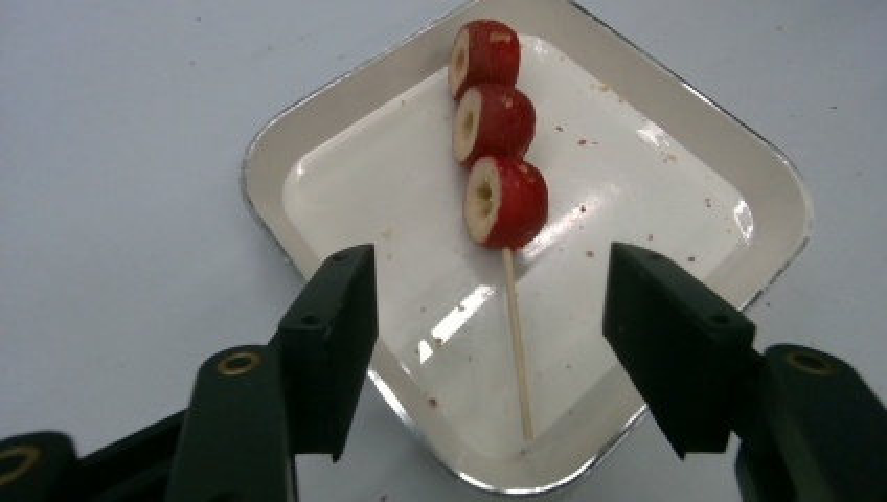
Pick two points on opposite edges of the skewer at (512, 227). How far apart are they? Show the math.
Real span ≈ 2.3 cm
Endpoints: (472, 234), (542, 223)
Span in the image = √((542 - 472)² + (234 - 223)²) = 71 px
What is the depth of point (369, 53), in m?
0.20
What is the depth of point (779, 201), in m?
0.15
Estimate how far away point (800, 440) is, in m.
0.05
